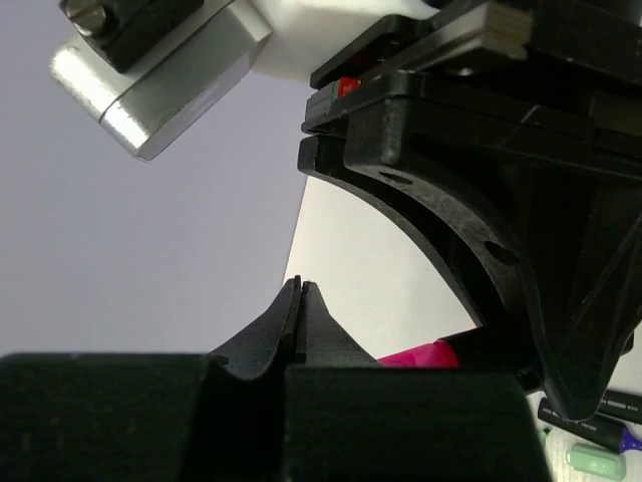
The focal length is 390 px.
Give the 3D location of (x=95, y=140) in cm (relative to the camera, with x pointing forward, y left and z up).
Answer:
(50.3, 28.9, 13.4)

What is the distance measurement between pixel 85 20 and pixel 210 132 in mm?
600

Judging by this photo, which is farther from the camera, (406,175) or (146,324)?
(146,324)

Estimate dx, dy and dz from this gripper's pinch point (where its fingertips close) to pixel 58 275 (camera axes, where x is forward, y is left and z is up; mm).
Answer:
(322, 310, -21)

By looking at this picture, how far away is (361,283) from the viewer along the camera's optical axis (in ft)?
2.08

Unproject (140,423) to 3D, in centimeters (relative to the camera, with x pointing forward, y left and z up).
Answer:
(3.1, 1.4, -1.4)

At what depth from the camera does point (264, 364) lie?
0.07 m

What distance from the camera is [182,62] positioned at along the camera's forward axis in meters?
0.07

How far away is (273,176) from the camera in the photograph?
2.417 ft

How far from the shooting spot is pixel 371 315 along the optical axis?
0.61 meters

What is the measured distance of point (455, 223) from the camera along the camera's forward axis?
96 mm

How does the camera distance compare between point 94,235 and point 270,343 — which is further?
point 94,235

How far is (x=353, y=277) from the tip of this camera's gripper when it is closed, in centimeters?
50.5

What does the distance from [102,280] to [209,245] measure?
168mm

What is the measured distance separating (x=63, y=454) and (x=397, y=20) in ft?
0.27

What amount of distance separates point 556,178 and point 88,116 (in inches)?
21.84

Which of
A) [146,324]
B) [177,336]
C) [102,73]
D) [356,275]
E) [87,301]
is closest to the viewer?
[102,73]

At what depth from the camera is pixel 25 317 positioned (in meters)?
0.45

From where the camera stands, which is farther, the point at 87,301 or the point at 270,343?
the point at 87,301

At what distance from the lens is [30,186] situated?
450mm

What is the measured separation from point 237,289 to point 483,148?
629mm

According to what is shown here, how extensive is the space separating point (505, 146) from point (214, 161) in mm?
611

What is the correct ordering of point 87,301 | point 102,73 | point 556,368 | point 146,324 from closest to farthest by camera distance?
1. point 102,73
2. point 556,368
3. point 87,301
4. point 146,324

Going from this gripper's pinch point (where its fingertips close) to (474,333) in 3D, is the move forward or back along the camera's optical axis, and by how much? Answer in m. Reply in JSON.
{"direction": "back", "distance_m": 0.023}

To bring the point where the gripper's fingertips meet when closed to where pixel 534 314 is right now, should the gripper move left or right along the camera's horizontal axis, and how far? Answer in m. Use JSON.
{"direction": "right", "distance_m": 0.065}

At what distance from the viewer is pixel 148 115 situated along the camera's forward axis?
76 mm

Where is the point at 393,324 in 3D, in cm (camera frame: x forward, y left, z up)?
(57.7, -10.9, -11.9)
